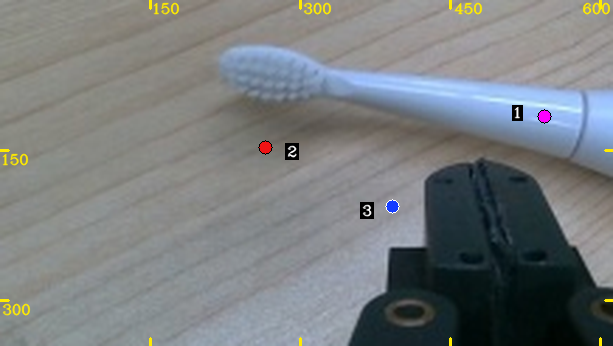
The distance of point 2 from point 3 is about 3.2 cm.
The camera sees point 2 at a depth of 14.6 cm.
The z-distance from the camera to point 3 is 13.8 cm.
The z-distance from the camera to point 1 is 13.1 cm.
